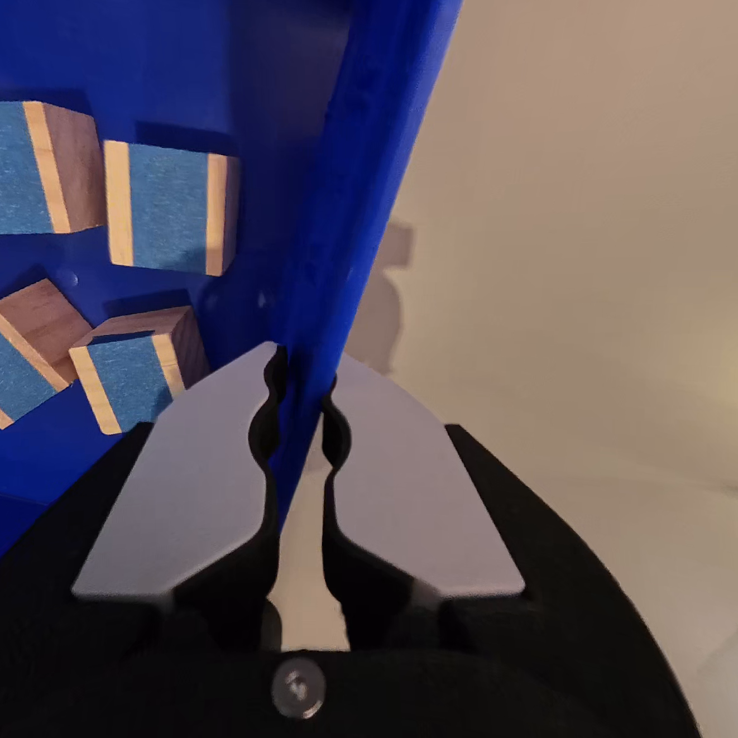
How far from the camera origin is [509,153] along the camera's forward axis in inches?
7.49

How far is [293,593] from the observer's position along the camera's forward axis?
0.28 meters

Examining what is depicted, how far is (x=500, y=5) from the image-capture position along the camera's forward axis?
0.17 meters

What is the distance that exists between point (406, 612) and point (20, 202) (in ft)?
0.53

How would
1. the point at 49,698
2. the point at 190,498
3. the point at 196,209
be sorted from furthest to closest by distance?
1. the point at 196,209
2. the point at 190,498
3. the point at 49,698

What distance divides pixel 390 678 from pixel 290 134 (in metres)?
0.17

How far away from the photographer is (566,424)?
0.817ft

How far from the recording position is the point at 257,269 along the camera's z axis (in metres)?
0.18

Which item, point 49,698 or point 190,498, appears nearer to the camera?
point 49,698

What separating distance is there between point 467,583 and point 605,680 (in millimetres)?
18

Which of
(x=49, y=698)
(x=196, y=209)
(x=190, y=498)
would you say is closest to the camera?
(x=49, y=698)

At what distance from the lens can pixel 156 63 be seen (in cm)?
15.1

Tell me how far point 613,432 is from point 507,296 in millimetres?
100

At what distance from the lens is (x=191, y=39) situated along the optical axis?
0.494ft

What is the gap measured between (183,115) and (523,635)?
184 millimetres

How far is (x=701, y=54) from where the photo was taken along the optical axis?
7.36 inches

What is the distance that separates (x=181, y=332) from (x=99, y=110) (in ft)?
0.28

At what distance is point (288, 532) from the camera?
254 mm

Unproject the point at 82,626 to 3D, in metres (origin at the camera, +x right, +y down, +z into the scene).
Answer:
(-0.038, 0.034, 0.055)

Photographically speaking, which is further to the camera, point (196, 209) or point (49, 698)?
point (196, 209)

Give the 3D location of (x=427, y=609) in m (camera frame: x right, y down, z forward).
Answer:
(0.008, 0.034, 0.064)

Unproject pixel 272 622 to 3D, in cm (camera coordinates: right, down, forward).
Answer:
(-6.1, 15.7, 27.0)
